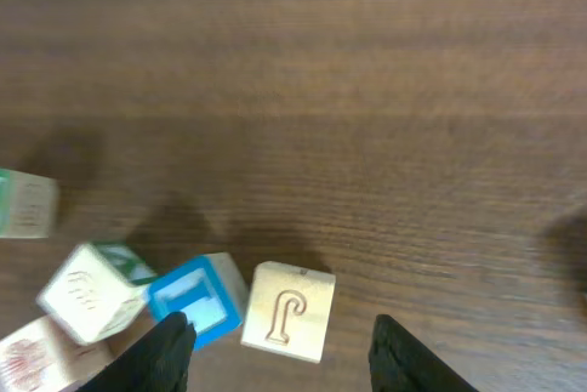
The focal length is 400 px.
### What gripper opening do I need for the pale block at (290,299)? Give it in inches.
Somewhere near 1.2 inches.

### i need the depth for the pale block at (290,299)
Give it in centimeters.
Roughly 14.7 centimeters from the viewpoint.

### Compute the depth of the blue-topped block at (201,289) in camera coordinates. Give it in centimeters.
It's roughly 15.2 centimeters from the lens.

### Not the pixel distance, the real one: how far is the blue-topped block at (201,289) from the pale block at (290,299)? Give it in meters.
It comes to 0.034 meters.

